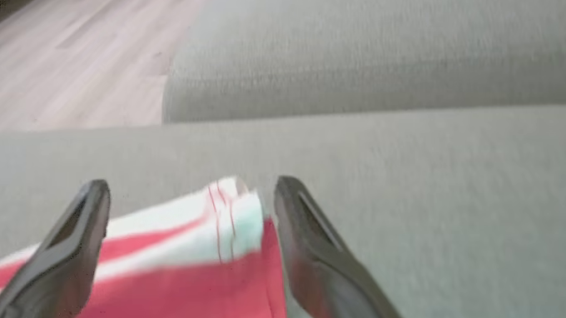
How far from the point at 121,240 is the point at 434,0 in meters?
0.36

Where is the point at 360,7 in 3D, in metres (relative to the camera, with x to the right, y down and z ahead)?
(0.074, -0.149, 0.431)

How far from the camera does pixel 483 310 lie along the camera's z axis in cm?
15.8

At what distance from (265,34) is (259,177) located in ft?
0.82

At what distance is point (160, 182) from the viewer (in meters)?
0.24

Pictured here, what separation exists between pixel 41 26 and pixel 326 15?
194.1 centimetres

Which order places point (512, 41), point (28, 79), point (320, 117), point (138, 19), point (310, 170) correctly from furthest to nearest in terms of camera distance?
1. point (138, 19)
2. point (28, 79)
3. point (512, 41)
4. point (320, 117)
5. point (310, 170)

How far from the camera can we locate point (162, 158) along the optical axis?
26.0 cm

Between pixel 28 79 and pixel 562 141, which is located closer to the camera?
pixel 562 141

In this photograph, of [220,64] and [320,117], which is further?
[220,64]

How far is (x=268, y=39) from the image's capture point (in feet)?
1.42

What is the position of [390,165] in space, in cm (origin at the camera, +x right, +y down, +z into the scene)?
(5.3, 0.3, 22.8)

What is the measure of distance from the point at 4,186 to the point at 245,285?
0.680 ft

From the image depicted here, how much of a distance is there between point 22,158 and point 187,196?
0.579 feet

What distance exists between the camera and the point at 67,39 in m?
1.60

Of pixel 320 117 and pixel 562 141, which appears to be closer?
pixel 562 141

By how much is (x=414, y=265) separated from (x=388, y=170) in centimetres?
6.1

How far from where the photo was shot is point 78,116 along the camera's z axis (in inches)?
42.98

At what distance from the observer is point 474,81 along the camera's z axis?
1.241 feet

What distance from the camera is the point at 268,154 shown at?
248 mm

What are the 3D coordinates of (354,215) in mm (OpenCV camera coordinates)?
(31, 26, 199)

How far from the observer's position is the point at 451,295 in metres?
0.16

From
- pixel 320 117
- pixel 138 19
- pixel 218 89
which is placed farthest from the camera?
pixel 138 19
